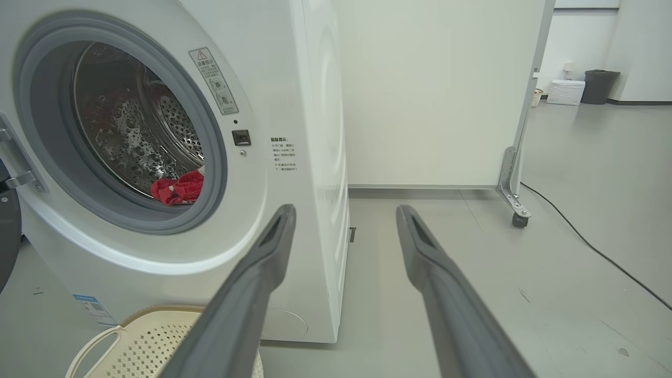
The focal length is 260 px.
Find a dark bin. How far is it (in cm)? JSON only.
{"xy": [598, 86], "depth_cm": 232.5}
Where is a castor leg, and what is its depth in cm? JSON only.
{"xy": [517, 210], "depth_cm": 88.5}
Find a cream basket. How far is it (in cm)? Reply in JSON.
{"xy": [147, 335], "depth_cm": 50.0}
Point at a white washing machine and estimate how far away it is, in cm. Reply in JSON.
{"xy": [315, 131], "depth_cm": 35.2}
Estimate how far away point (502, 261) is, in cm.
76.3
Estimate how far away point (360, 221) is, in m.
0.978
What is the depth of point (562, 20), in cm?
231.7
